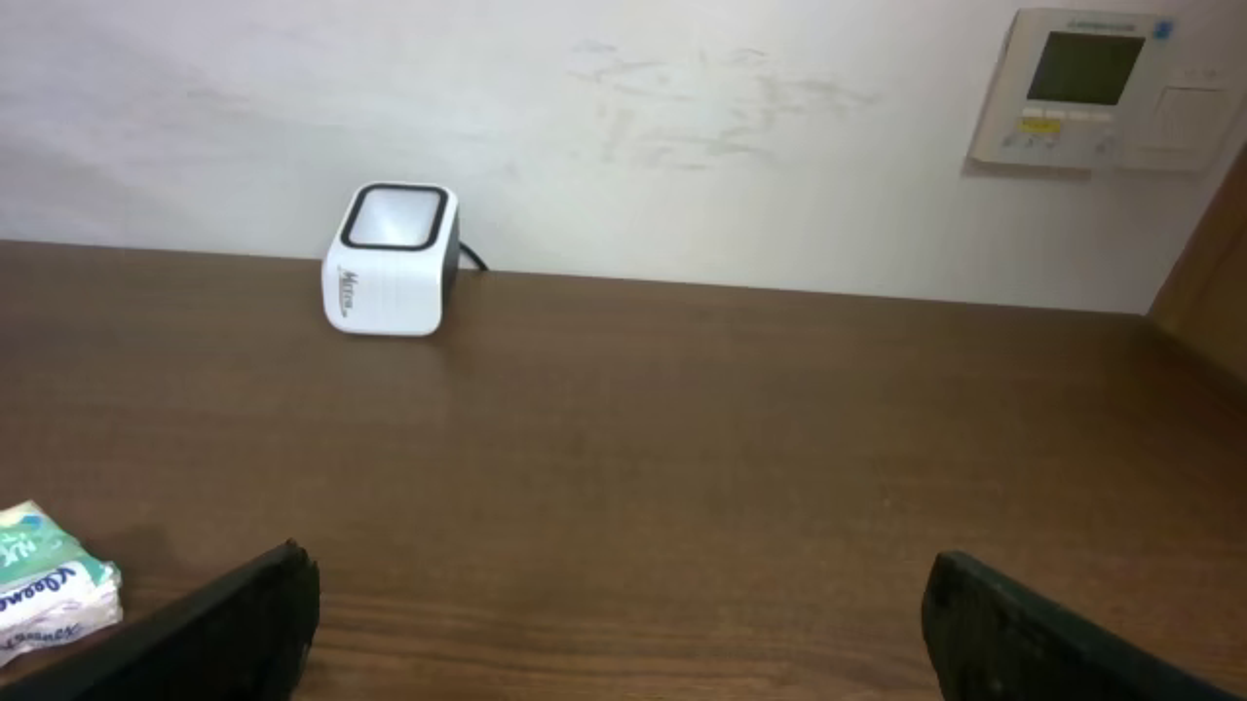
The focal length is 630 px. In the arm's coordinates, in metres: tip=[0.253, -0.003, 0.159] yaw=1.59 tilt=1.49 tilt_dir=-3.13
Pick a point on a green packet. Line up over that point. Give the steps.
Green packet: at (36, 546)
Where the gripper would land: below the picture
Error right in the picture ~ -0.232 m
Error up in the picture ~ 0.118 m
Picture right, in the arm's axes = (cos(yaw), sin(yaw)) = (cos(1.59), sin(1.59)) = (-0.019, 1.000)
Picture up, in the arm's axes = (-sin(yaw), cos(yaw)) = (-1.000, -0.019)
Move = error right * picture right + error up * picture up = -0.232 * (-0.019, 1.000) + 0.118 * (-1.000, -0.019) = (-0.114, -0.234) m
New position = tip + move = (0.253, -0.003) + (-0.114, -0.234) = (0.139, -0.237) m
Length of the move = sqrt((-0.114)**2 + (-0.234)**2) = 0.260 m
Already lined up (within 0.02 m)? 0.260 >= 0.02, so no
